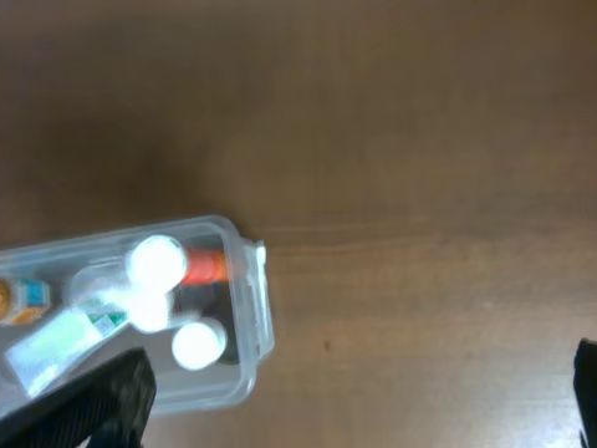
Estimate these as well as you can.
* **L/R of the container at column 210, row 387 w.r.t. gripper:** left
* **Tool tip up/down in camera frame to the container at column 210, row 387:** down
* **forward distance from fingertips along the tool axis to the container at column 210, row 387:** 0.145 m
